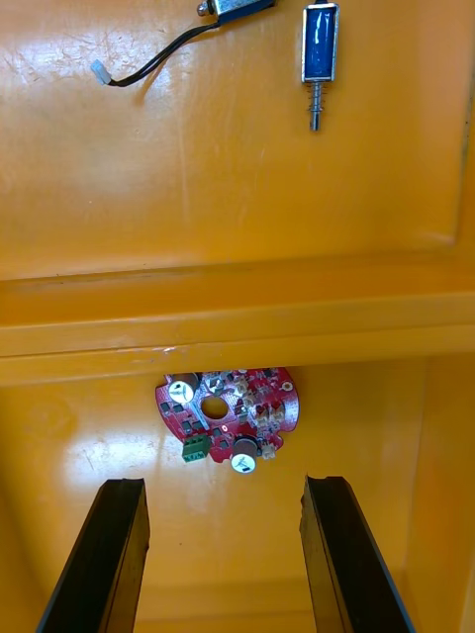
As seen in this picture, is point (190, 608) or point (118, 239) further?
point (190, 608)

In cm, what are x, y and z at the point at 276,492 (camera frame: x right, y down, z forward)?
(3.6, 13.6, 28.3)

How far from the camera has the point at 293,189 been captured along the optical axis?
0.702 ft

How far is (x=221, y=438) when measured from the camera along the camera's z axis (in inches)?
10.20

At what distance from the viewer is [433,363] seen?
9.63 inches

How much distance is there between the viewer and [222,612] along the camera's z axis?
0.328 m

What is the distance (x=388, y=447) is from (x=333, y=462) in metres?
0.039

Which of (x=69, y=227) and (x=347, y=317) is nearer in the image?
(x=347, y=317)

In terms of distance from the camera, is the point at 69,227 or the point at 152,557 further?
the point at 152,557

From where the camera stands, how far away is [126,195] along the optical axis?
0.704 ft

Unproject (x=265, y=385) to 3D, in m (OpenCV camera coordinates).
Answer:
(0.023, 0.048, 0.238)

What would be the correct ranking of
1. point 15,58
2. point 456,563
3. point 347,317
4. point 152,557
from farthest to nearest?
point 152,557 > point 456,563 > point 15,58 > point 347,317

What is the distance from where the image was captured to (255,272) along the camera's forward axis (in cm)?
21.6

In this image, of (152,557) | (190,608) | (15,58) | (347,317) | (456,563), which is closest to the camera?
(347,317)

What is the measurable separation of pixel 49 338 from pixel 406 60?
21.9 centimetres

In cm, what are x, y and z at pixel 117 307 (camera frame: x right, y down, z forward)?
(-5.2, 0.0, 18.2)

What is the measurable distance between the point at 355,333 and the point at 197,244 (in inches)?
4.02

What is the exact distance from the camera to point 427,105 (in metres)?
0.200

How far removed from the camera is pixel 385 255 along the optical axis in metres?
0.224

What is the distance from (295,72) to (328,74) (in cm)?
2.0

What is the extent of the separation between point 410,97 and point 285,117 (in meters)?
0.065

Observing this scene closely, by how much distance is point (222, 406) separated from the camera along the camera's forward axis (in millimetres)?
253

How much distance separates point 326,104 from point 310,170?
0.033 metres
